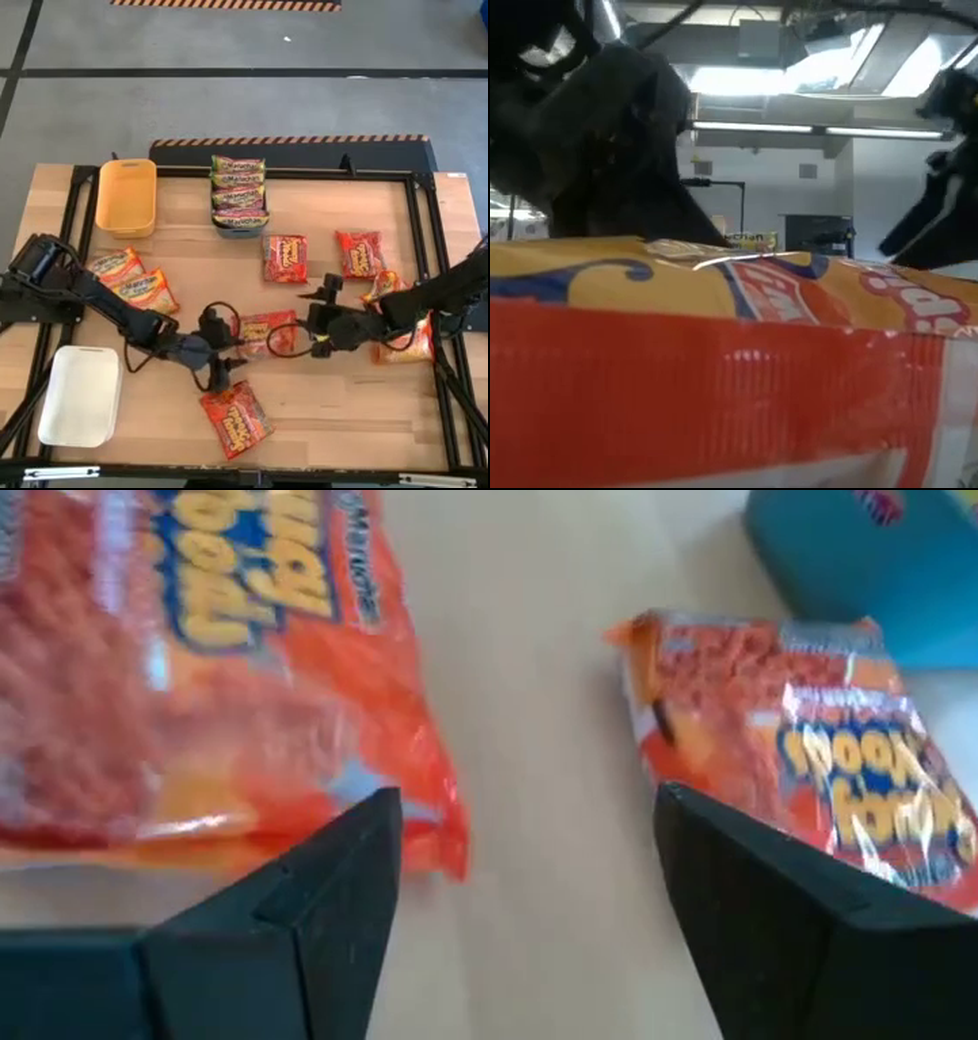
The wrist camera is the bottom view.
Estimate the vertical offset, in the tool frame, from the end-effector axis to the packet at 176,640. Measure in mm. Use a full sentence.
In the end effector frame, the vertical misalignment between the approach axis and the packet at 176,640 is 30 mm up.
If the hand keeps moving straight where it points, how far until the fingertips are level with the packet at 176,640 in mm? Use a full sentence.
The approach depth from the fingertips to the packet at 176,640 is about 27 mm.
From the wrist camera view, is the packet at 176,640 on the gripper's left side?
Yes
